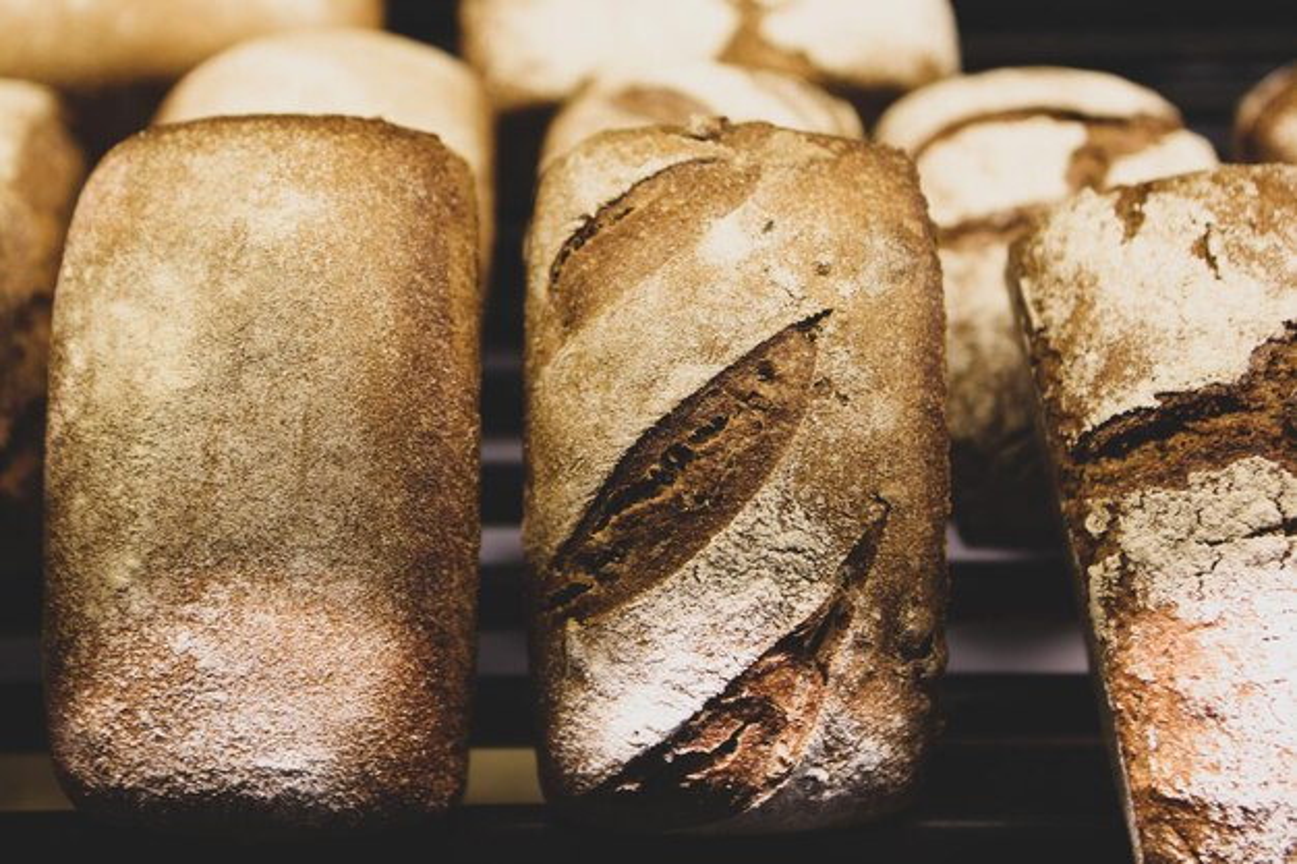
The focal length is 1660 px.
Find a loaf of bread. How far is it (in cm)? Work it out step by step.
Location: (264, 479)
Edges: (251, 827), (282, 119)
Span in pixels = sqrt((282 - 251)^2 + (827 - 119)^2) = 709 px
Actual span: about 21.0 cm
Depth = focal length * actual span / span in pixels = 1660 * 21.0 / 709 = 49.2 cm
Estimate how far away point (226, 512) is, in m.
0.487
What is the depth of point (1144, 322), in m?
0.494
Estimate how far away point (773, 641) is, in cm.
48.5
